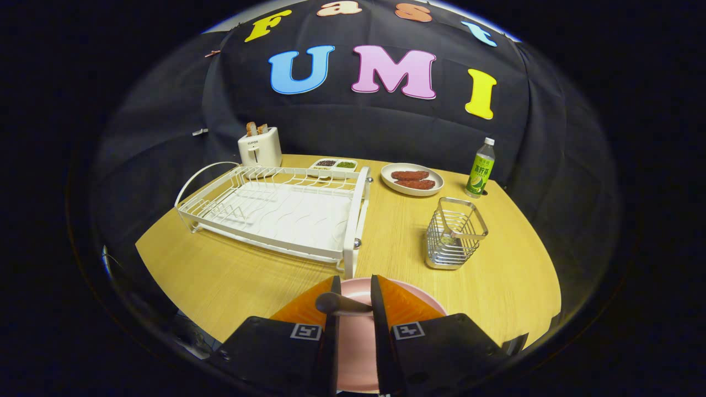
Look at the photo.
Range to the point at column 447, row 253 in millimeters? Answer: About 257 mm from the camera.
The point at column 312, row 235 further away than the point at column 370, row 220? Write 1 for yes and 0 for no. Answer: 0
Where along the depth axis is the point at column 437, row 266, counting from the camera in millimeters? Answer: 260 mm or so.
